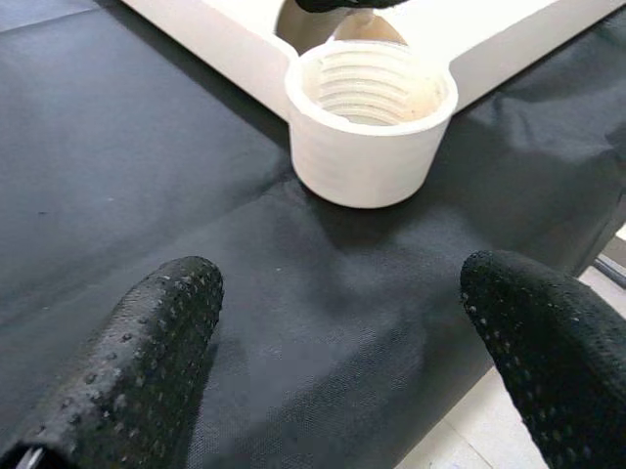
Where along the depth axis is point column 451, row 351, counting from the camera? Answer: 12.7 cm
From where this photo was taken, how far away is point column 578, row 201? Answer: 16.4 cm
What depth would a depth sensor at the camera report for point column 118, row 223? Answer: 15.1 cm
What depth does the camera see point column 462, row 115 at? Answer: 19.7 cm
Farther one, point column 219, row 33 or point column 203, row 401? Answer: Point column 219, row 33
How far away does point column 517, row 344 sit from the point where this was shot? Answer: 8.0 cm
